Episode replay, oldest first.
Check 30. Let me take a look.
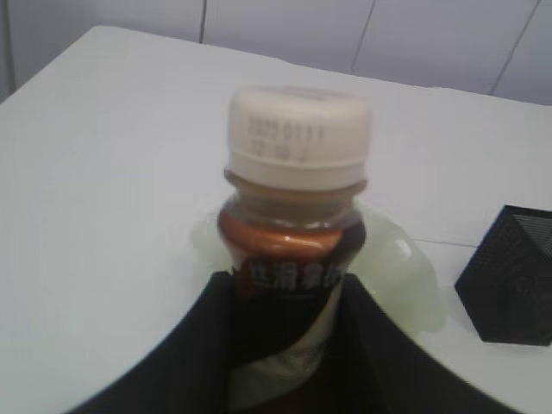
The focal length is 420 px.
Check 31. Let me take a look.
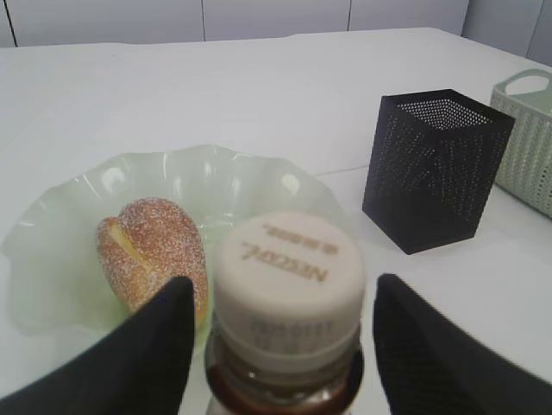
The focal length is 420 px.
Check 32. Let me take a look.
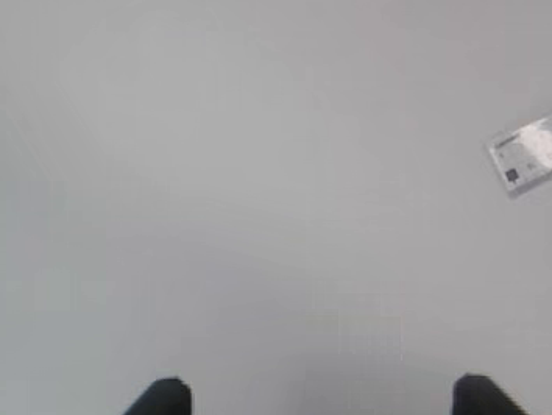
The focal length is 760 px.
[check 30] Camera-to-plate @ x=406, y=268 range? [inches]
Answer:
15.6
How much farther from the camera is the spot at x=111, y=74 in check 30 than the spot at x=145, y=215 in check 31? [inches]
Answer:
18.5
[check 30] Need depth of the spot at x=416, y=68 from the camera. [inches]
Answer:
44.4
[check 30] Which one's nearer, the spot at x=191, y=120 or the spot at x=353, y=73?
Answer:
spot at x=191, y=120
